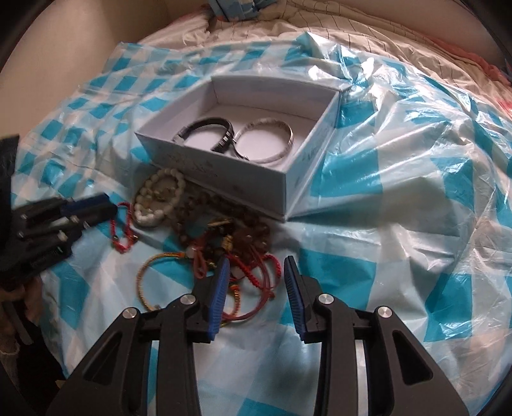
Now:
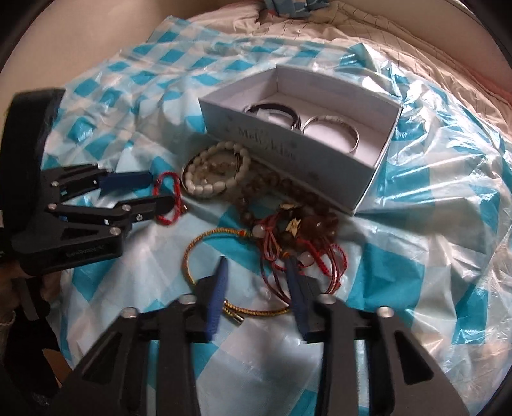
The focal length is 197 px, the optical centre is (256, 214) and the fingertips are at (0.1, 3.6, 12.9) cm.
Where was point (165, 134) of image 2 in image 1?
[117, 169]
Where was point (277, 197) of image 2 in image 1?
[212, 215]
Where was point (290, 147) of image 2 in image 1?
[209, 167]
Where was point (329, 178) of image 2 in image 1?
[250, 189]
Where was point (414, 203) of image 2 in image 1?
[356, 195]
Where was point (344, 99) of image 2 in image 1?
[281, 96]
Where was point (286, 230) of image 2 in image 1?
[220, 246]
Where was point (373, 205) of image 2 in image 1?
[307, 206]
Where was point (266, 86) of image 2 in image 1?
[203, 102]
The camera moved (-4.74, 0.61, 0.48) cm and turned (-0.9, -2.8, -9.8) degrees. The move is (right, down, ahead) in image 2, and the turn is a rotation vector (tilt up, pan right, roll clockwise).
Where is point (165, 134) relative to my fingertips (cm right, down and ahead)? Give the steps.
Match in image 1: (117, 169)
Lens distortion: too large to triangulate
Estimated depth: about 20.4 cm
Right of the camera: about -11.0 cm
Down from the camera: about -9.6 cm
Offset = (right, down, depth) - fingertips = (-11.0, -9.6, 20.4) - (0.1, 3.6, 12.9) = (-11.1, -13.2, 7.5) cm
If I closed now, would that point be between the fingertips? no
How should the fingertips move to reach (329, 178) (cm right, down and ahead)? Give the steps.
Match in image 1: (250, 189)
Lens distortion: small
Corrected for the turn = (250, 189) rotated by (0.9, 2.8, 9.8) degrees = (264, 186)
Parallax in x = 264 - 329 = -65 px
Pixels from centre = 264 - 256 = 8 px
Depth = (focal length * move right - pixels from centre * move ahead) / parallax = (197 * (-4.74) - 8 * 0.48) / (-65) = (-933.78 - 3.84) / (-65) = -937.62 / (-65) = 14.4 cm
Right of the camera: about 5.7 cm
Down from the camera: about -2.8 cm
Offset = (right, down, depth) - fingertips = (5.7, -2.8, 14.4) - (0.1, 3.6, 12.9) = (5.6, -6.4, 1.5) cm
If I closed now, would that point be between the fingertips? no
